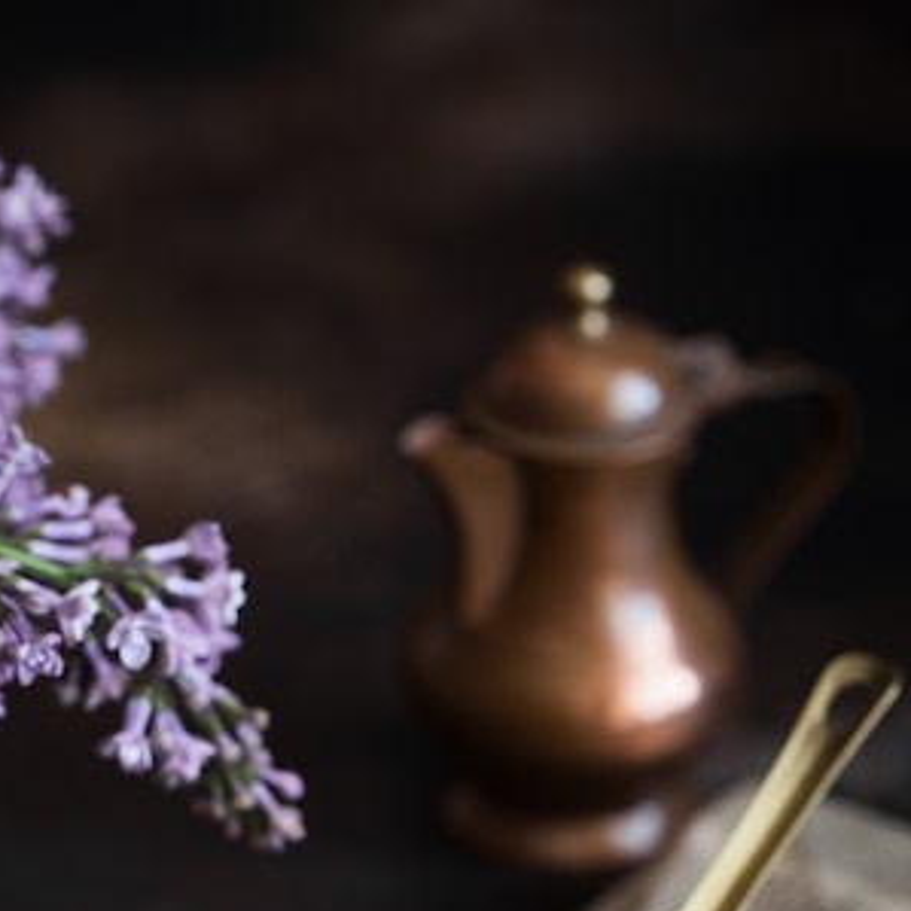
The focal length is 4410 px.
**Question:** How wide is the teapot lid near (x=583, y=382), for grasping purposes? Measure in centimetres. Answer in JSON.
**Answer:** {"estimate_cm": 4.7}

**Question:** Give me the range from the camera to the teapot lid near (x=583, y=382). Measure in centimetres. Answer in JSON.
**Answer:** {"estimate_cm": 94.5}

